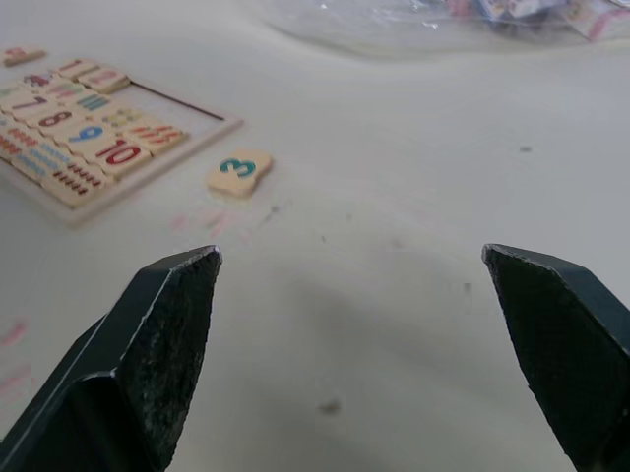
> From where this photo was taken, how far away is pixel column 181, row 395?
a. 5.0 cm
b. 7.4 cm
c. 11.0 cm
b
> In this picture, how far from the camera is pixel column 234, row 207?
a. 98.3 cm
b. 44.9 cm
c. 9.4 cm
d. 20.5 cm
d
> Distance of pixel column 45, row 143 from the lens?
a. 24.3 cm
b. 43.0 cm
a
> Compute the depth of pixel column 331, row 440 in camera coordinates.
a. 20.8 cm
b. 12.2 cm
b
> Please tell me the depth of pixel column 231, row 112 as seen from the camera.
a. 58.9 cm
b. 27.7 cm
b
> Which of these is closer to the viewer: pixel column 35, row 162 or pixel column 182, row 225?
a. pixel column 35, row 162
b. pixel column 182, row 225
b
> what is distance between pixel column 234, row 207 and pixel column 331, row 440
a. 12.5 cm
b. 24.5 cm
c. 48.1 cm
a
> Between pixel column 182, row 225 and pixel column 181, row 395, how far is it?
a. 13.4 cm
b. 7.7 cm
a
